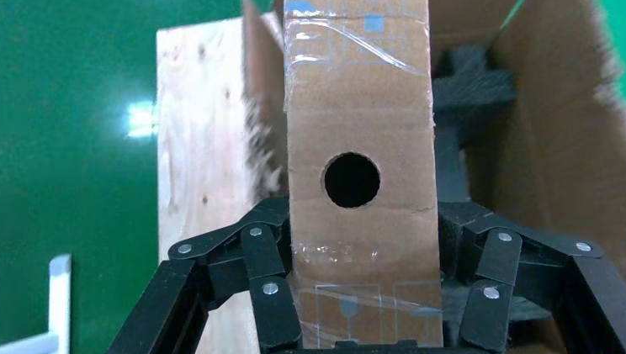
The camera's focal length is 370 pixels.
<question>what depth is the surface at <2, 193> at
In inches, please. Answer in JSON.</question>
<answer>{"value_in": 22.5}</answer>
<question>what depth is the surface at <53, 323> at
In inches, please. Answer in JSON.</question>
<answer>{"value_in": 21.3}</answer>
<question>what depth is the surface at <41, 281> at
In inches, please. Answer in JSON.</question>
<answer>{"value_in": 21.7}</answer>
